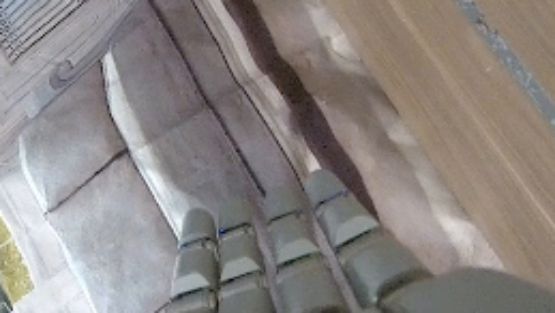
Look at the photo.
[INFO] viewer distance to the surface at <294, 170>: 615 mm.
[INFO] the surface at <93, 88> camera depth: 645 mm.
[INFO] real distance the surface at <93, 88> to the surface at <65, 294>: 262 mm.
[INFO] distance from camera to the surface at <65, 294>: 584 mm.
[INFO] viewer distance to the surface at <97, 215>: 597 mm.
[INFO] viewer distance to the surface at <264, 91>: 641 mm.
